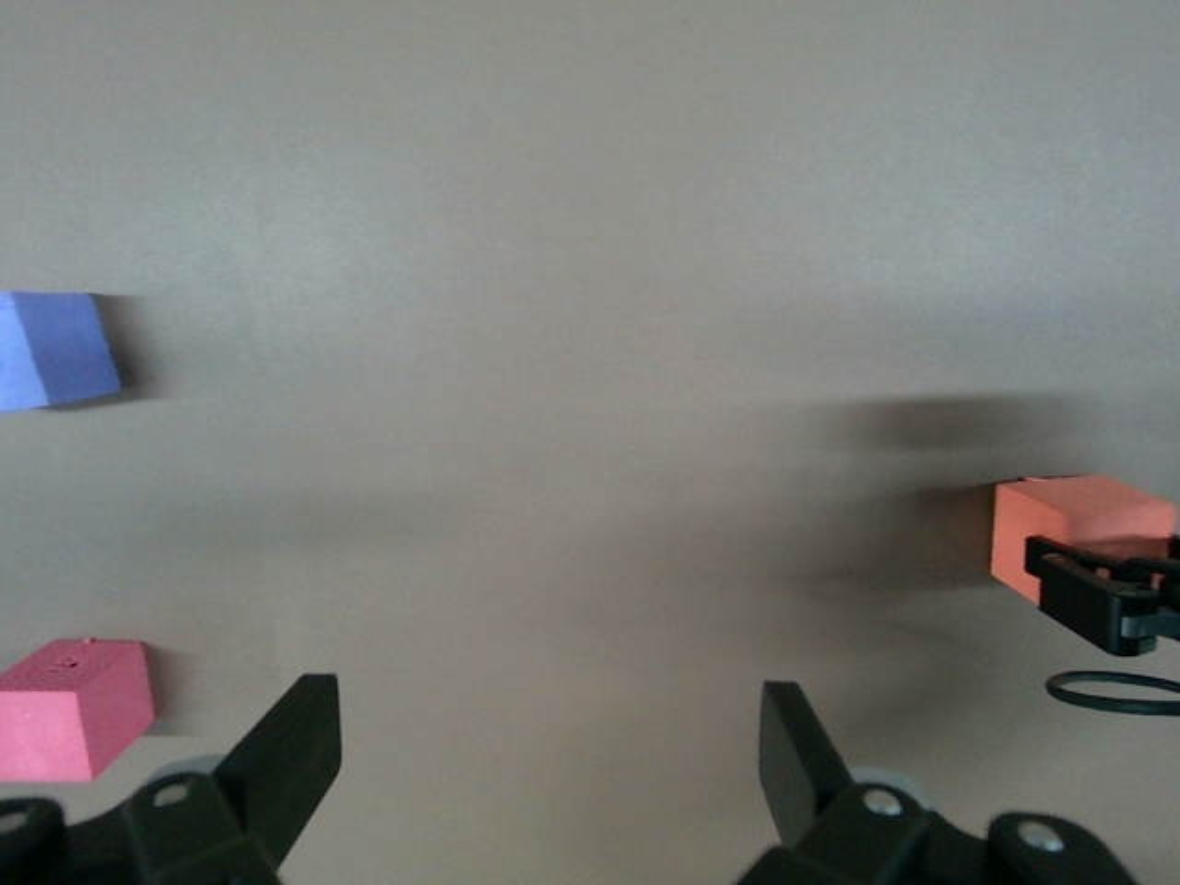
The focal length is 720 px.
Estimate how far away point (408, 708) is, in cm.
46.8
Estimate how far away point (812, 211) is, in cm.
39.5
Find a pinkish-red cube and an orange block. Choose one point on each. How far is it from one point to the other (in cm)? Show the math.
Pinkish-red cube: pixel (76, 707), depth ≈ 40.6 cm
Orange block: pixel (1079, 535), depth ≈ 37.0 cm
Offset in the image plane ≈ 56.0 cm
Depth offset = 40.6 − 37.0 = 3.6 cm
Distance = √(offset in the image plane² + depth offset²) = √(56.0² + 3.6²) = 56.1 cm
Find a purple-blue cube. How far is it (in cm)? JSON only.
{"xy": [54, 353], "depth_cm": 37.7}
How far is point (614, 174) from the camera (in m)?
0.393
